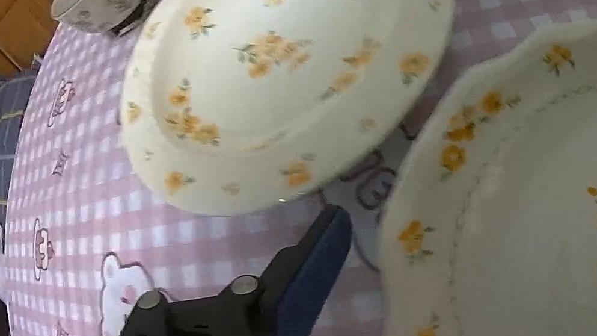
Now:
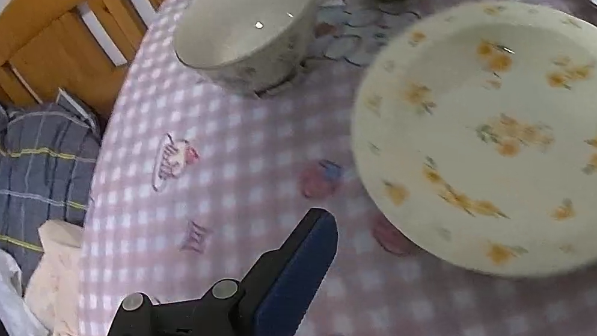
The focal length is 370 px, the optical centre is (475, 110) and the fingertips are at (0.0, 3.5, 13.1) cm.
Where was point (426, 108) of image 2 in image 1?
[204, 31]
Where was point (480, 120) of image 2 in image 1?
[247, 39]
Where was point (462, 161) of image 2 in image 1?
[212, 82]
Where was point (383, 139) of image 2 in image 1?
[148, 64]
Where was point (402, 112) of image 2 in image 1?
[176, 36]
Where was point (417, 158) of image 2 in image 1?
[171, 81]
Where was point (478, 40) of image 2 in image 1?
out of view
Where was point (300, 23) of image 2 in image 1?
out of view
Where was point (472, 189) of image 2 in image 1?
[207, 112]
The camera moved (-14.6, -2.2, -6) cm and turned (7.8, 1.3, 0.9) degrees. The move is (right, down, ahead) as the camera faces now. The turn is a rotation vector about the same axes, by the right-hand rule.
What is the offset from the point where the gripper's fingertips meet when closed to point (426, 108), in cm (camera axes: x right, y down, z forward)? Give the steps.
In image 1: (204, 31)
Lens distortion: too large to triangulate
Depth by eye ~ 24.9 cm
Right of the camera = (x - centre x) * depth / focal length = (426 - 475) * 24.9 / 370 = -3.3 cm
Down from the camera = (y - centre y) * depth / focal length = (108 - 110) * 24.9 / 370 = -0.1 cm
From the fingertips = (right, down, depth) - fingertips = (-3.3, -0.1, 24.9) - (0.0, 3.5, 13.1) = (-3.3, -3.6, 11.8) cm
Is that point where the fingertips would close? no
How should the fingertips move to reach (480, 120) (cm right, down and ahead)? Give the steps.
In image 1: (247, 39)
Lens distortion: too large to triangulate
Depth by eye ~ 25.2 cm
Right of the camera = (x - centre x) * depth / focal length = (480 - 475) * 25.2 / 370 = 0.3 cm
Down from the camera = (y - centre y) * depth / focal length = (120 - 110) * 25.2 / 370 = 0.7 cm
From the fingertips = (right, down, depth) - fingertips = (0.3, 0.7, 25.2) - (0.0, 3.5, 13.1) = (0.3, -2.8, 12.1) cm
Is that point where the fingertips would close? no
